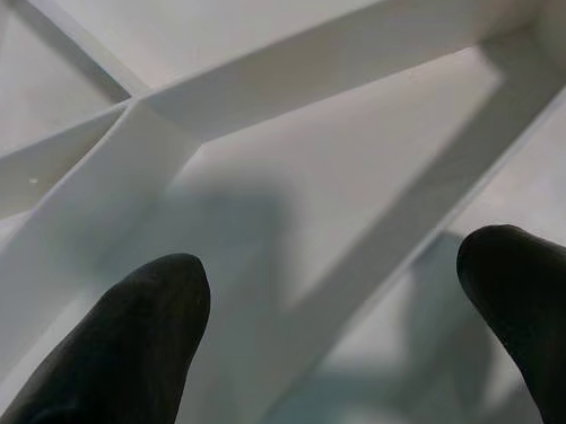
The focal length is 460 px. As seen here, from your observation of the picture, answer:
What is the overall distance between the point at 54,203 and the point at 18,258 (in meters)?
0.023

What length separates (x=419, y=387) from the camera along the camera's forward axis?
4.55 inches

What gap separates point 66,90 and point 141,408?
0.152 meters

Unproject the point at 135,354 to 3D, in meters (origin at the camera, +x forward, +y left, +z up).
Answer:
(0.068, 0.021, -0.021)

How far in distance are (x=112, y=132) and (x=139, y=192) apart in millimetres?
25

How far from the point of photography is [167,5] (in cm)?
17.2

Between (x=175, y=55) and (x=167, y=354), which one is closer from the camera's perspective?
(x=167, y=354)

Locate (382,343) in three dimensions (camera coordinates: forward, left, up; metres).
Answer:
(0.121, -0.026, -0.035)

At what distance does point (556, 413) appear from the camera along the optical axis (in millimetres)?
72

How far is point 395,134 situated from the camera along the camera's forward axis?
0.442 feet

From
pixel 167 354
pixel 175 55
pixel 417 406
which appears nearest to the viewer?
pixel 167 354

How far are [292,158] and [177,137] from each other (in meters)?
0.037

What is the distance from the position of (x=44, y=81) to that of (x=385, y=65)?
0.138m

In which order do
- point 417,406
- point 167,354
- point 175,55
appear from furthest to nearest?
point 175,55 → point 417,406 → point 167,354

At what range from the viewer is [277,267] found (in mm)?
138

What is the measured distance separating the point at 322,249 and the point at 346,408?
0.043 meters

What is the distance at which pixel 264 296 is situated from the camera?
14.0 centimetres

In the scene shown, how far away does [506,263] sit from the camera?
0.284 feet

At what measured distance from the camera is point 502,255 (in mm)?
88

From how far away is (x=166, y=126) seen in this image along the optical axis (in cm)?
14.4

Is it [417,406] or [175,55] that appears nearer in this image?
[417,406]

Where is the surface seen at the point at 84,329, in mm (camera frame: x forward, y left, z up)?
(70, 30, -18)

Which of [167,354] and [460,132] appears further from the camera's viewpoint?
[460,132]
